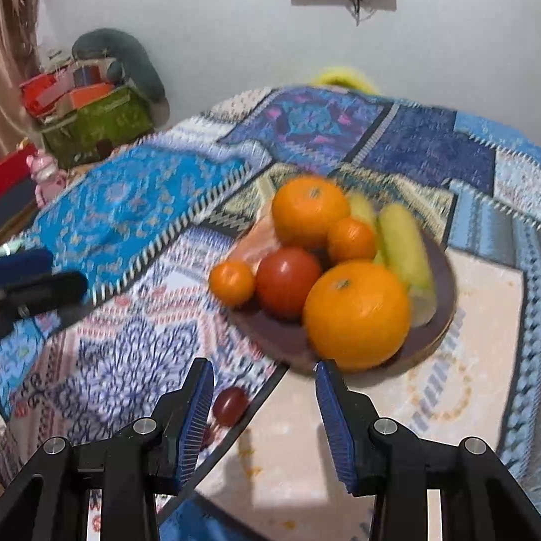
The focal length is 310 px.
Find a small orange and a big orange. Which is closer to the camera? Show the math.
Small orange: pixel (230, 281), depth ≈ 20.7 cm
Big orange: pixel (355, 319), depth ≈ 15.7 cm
Comparison: 15.7 < 20.7
Closer: big orange
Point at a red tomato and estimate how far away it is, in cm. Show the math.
Pixel: (289, 272)
Opposite edges: (268, 312), (300, 248)
Apparent size = √((300 - 268)² + (312 - 248)²) = 72 px
Physical size ≈ 4.9 cm
Distance = focal length · physical size / apparent size = 310 · 4.9 / 72 = 21.1 cm
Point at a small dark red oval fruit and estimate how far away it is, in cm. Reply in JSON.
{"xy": [230, 403], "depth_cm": 18.0}
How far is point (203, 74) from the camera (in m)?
1.168
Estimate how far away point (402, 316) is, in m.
0.157
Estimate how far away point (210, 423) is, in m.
0.185
